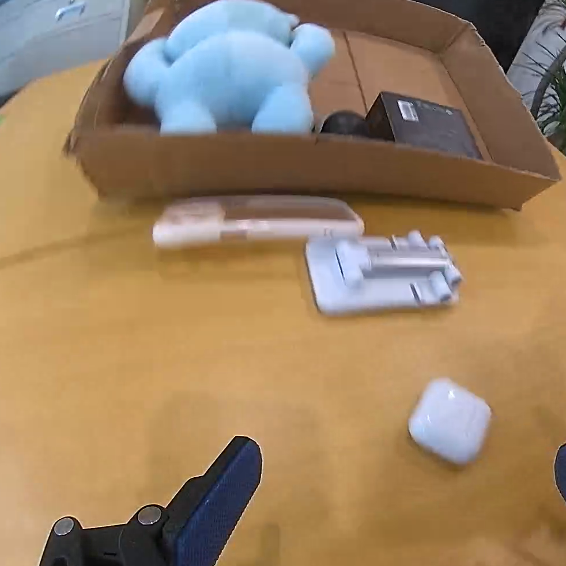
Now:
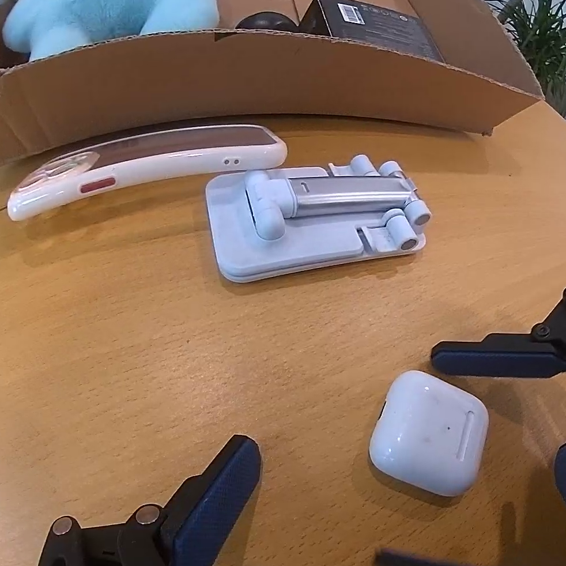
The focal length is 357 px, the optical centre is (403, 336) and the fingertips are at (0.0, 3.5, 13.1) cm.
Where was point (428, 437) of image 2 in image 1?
[446, 419]
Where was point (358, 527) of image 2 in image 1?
[396, 477]
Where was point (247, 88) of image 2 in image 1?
[333, 173]
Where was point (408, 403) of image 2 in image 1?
[435, 397]
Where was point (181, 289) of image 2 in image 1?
[288, 316]
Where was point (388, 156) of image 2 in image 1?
[435, 230]
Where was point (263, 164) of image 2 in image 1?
[347, 234]
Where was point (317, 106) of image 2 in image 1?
[383, 188]
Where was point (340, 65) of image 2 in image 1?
[401, 164]
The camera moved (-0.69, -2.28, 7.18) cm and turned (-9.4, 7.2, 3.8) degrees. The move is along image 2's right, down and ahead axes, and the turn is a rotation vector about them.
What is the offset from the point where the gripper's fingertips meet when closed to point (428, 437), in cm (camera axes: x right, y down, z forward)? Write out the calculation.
Same point in image 1: (446, 419)
Lens distortion: small
With the camera's turn undone = (446, 419) rotated by (9.4, -7.2, -3.8) degrees = (404, 357)
Parallax in y = 357 - 437 = -80 px
Pixels from centre = 357 - 336 = 21 px
Depth = (focal length · move down - pixels from centre · move ahead) / parallax = (357 · (-2.28) - 21 · 7.18) / (-80) = (-813.96 - 150.78) / (-80) = -964.74 / (-80) = 12.1 cm
Right of the camera = (x - centre x) · depth / focal length = (428 - 403) · 12.1 / 357 = 0.8 cm
Down from the camera = (y - centre y) · depth / focal length = (437 - 336) · 12.1 / 357 = 3.4 cm
From the fingertips = (right, down, depth) - fingertips = (0.8, 3.4, 12.1) - (0.0, 3.5, 13.1) = (0.8, -0.1, -1.0) cm
Between the fingers? yes
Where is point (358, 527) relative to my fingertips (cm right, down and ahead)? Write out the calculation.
Same point in image 1: (396, 477)
Lens distortion: large, but it has little effect on this depth
With the camera's turn undone = (396, 477) rotated by (9.4, -7.2, -3.8) degrees = (359, 415)
Parallax in y = 415 - 527 = -112 px
Pixels from centre = 415 - 336 = 79 px
Depth = (focal length · move down - pixels from centre · move ahead) / parallax = (357 · (-2.28) - 79 · 7.18) / (-112) = (-813.96 - 567.22) / (-112) = -1381.18 / (-112) = 12.3 cm
Right of the camera ≈ -1.7 cm
Down from the camera ≈ 7.3 cm
From the fingertips = (right, down, depth) - fingertips = (-1.7, 7.3, 12.3) - (0.0, 3.5, 13.1) = (-1.7, 3.8, -0.8) cm
Between the fingers? no
